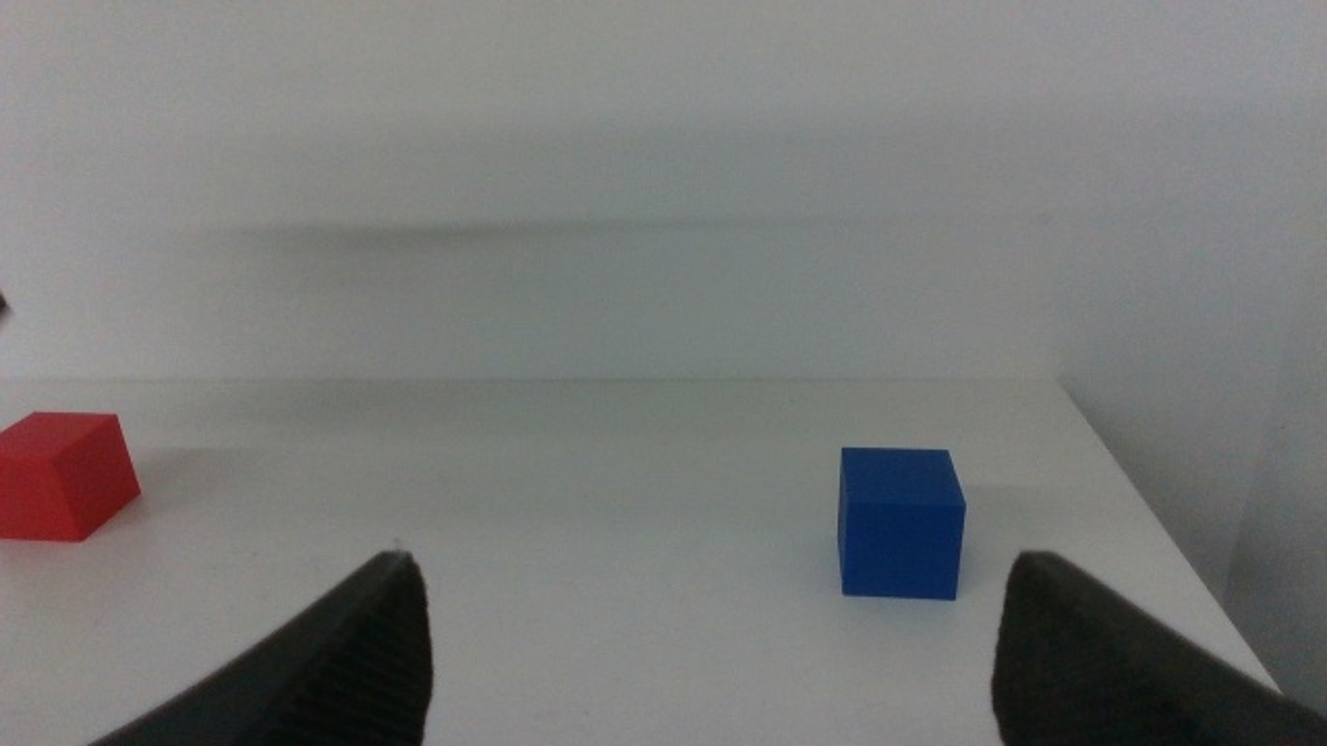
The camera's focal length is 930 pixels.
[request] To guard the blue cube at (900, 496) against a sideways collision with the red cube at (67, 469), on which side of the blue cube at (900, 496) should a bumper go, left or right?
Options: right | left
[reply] left
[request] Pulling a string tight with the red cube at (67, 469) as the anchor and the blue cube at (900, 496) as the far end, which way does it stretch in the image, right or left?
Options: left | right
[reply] right
